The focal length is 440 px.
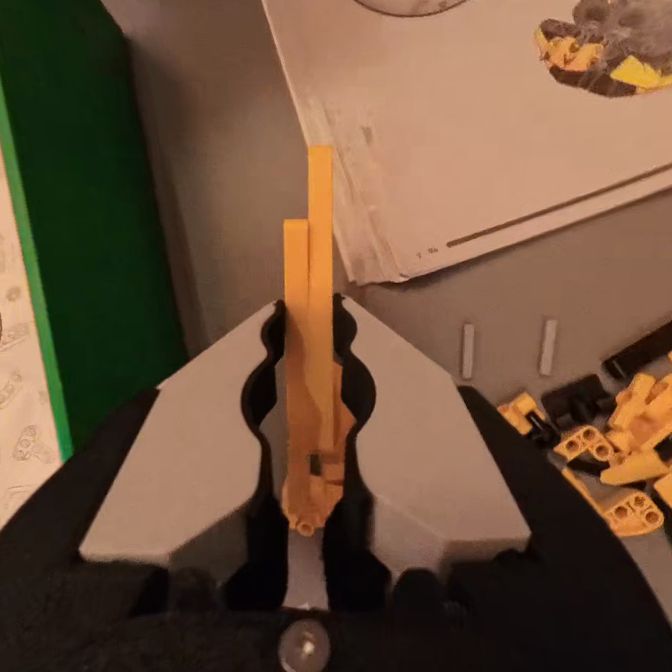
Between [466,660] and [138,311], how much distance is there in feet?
0.515

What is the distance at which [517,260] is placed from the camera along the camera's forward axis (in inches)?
7.61

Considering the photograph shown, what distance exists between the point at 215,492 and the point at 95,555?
0.061 feet

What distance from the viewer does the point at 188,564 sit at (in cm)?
6.1

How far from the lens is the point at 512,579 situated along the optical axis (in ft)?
0.201

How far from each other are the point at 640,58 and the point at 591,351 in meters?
0.117

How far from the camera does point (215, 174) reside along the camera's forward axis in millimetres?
210

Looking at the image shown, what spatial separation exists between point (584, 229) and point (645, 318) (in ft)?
0.145

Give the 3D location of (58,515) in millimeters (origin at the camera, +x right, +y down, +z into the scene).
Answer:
(-43, 28, 66)

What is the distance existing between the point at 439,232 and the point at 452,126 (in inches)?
1.82

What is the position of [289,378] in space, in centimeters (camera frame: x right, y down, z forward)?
(-1.6, 1.4, 14.1)

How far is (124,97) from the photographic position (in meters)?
0.200

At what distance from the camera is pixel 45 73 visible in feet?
0.440

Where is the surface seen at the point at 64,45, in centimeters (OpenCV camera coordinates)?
(-9.6, -10.2, 15.2)

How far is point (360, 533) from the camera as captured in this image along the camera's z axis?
78 millimetres

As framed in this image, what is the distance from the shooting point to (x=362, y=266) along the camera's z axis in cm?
19.9

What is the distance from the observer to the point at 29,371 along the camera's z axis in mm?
195
